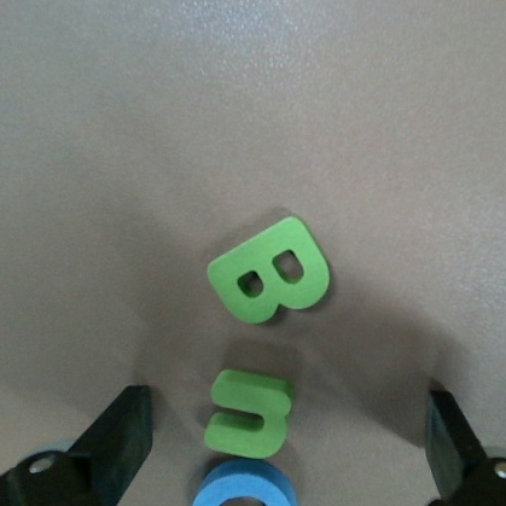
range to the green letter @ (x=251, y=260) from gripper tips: 6.6 cm
